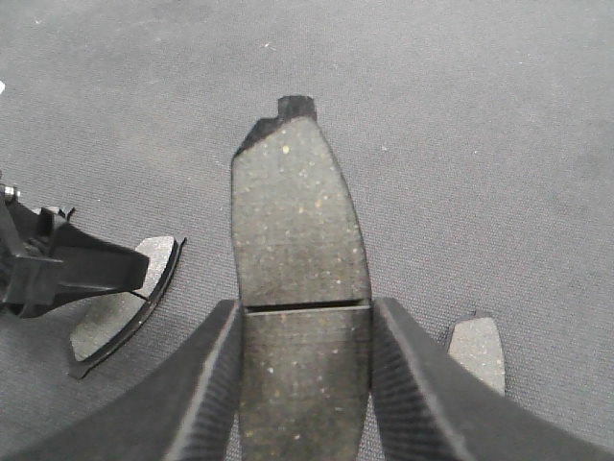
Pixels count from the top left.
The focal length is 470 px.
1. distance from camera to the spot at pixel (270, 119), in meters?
0.131 metres
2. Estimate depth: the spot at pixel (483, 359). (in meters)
0.277 metres
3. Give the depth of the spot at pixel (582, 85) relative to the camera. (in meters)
0.409 metres
